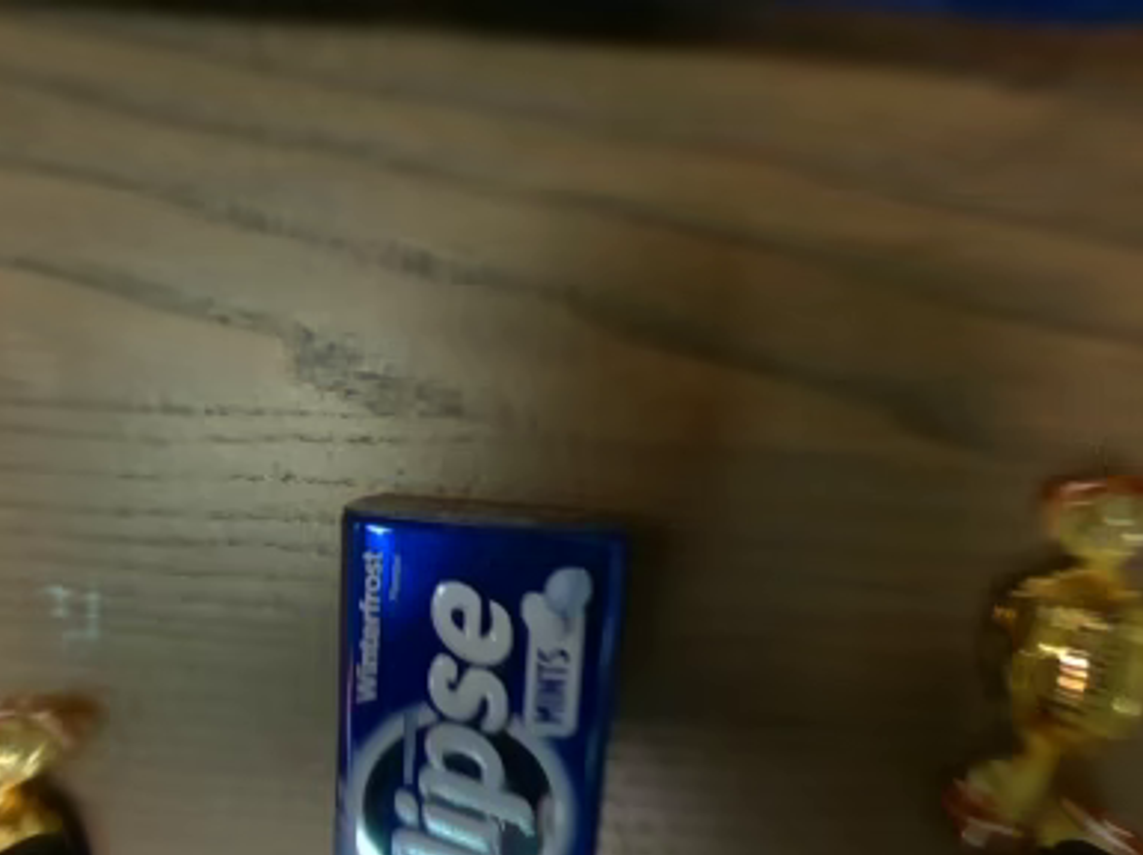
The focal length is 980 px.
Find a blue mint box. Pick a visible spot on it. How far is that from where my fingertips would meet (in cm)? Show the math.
Where the fingertips would meet: at (582, 842), depth ≈ 9.9 cm
Blue mint box: at (482, 589), depth ≈ 13.0 cm
Forward = object depth - fingertip depth = 13.0 - 9.9 = 3.1 cm
Right of the fingertips ≈ -1.3 cm
Down from the fingertips ≈ -2.4 cm
Distance = √(forward² + right² + down²) = √(3.1² + (-1.3)² + (-2.4)²) = 4.1 cm
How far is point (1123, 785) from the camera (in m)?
0.158
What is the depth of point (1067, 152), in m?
0.146
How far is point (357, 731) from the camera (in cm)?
13.2
